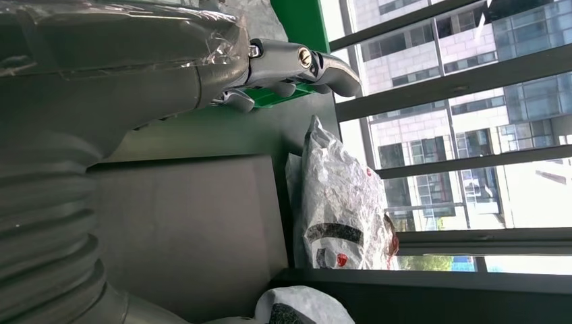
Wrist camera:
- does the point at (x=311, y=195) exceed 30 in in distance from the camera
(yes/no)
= no
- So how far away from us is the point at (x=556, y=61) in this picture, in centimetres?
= 118.9
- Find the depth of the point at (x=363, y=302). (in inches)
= 10.4
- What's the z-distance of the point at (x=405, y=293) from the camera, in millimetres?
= 249
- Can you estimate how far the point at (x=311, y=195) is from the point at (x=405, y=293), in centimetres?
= 16.5
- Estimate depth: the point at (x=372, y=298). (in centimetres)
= 26.0
